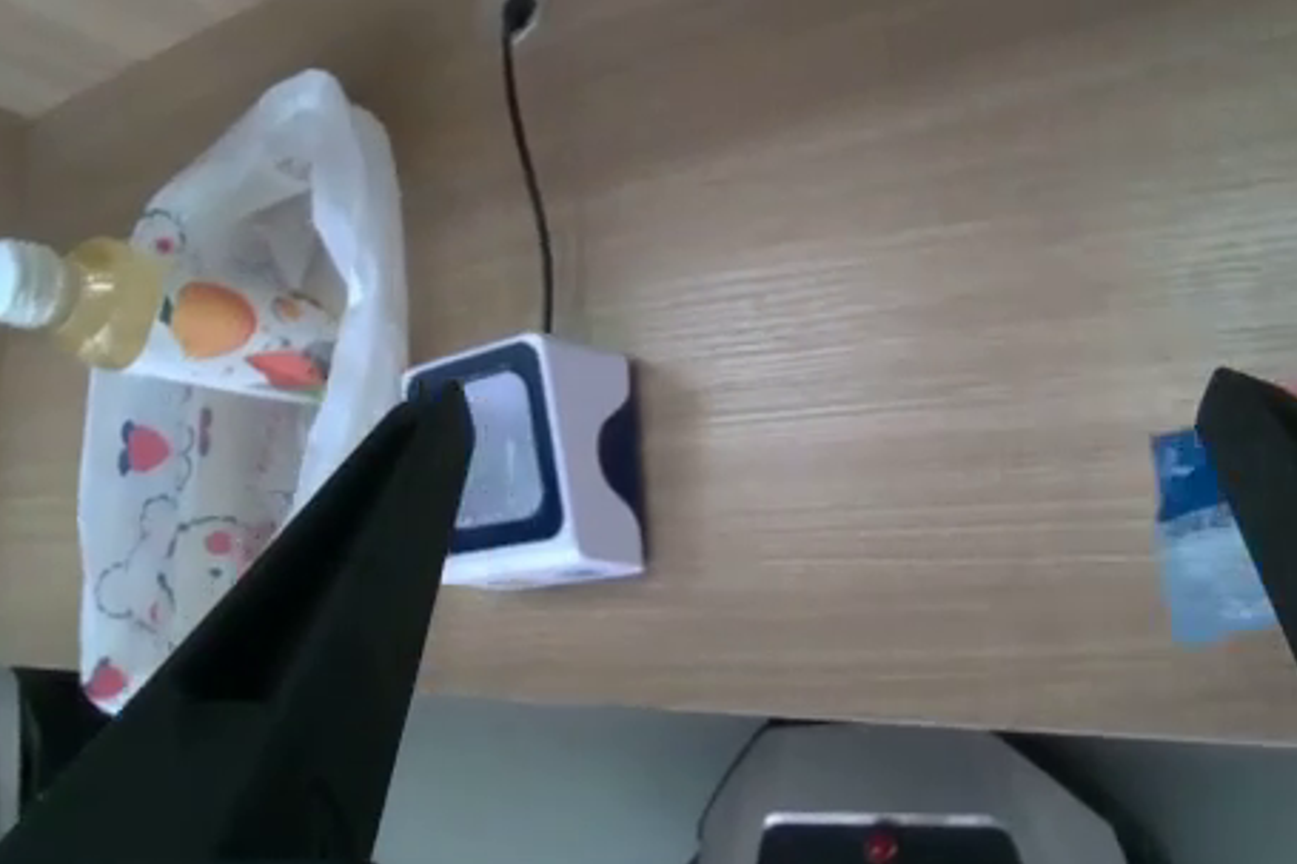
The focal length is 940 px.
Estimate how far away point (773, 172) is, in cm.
44.4
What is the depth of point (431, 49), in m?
0.583
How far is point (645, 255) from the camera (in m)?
0.476
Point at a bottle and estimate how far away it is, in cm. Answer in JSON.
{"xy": [149, 320], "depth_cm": 46.8}
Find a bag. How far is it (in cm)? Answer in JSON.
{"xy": [277, 215], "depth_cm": 57.2}
